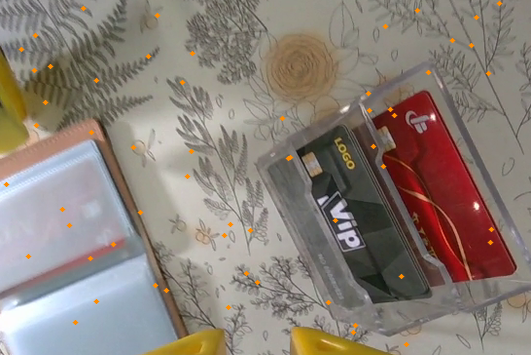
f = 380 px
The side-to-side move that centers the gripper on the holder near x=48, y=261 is 11.9 centimetres to the left.
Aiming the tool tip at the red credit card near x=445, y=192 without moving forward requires 8.3 centimetres to the right and 0.6 centimetres up.
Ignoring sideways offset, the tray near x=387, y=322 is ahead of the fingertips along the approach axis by 7.3 centimetres.
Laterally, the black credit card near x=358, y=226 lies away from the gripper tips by 5.0 centimetres to the right.
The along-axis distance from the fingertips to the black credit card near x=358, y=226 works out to 9.1 centimetres.
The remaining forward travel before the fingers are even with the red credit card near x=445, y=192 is 8.0 centimetres.
